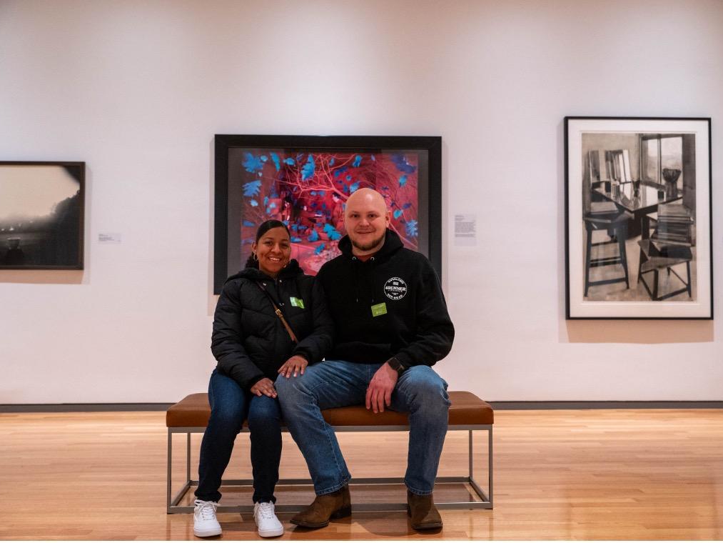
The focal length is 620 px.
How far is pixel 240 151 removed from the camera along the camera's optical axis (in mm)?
4955

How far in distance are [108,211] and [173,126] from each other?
2.79ft

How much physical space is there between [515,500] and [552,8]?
13.4 feet

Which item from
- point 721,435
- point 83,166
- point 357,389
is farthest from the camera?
point 83,166

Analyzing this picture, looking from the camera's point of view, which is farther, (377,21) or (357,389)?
(377,21)

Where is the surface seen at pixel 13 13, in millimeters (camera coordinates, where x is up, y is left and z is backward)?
(2067, 2799, -4983)

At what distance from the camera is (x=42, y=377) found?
4902 mm

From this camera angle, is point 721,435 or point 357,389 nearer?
point 357,389

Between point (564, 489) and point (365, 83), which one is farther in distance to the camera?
point (365, 83)

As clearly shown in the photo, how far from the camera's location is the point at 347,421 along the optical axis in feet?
8.28

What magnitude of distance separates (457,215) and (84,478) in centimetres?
328

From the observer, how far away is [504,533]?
233cm

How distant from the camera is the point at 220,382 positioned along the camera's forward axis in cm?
252

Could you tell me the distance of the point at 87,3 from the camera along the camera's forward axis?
16.5 feet

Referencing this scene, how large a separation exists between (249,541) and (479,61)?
4145 mm

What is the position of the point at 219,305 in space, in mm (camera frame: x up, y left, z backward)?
(-148, 619, -2704)

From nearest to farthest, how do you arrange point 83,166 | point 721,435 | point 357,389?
point 357,389
point 721,435
point 83,166

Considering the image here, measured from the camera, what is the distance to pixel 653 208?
198 inches

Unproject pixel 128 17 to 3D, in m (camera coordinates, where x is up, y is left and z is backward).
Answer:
(2.05, 1.89, -5.02)

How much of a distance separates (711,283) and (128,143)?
15.8ft

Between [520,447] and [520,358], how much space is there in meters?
1.39

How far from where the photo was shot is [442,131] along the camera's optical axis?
16.6 ft

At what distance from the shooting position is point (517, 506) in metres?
2.65
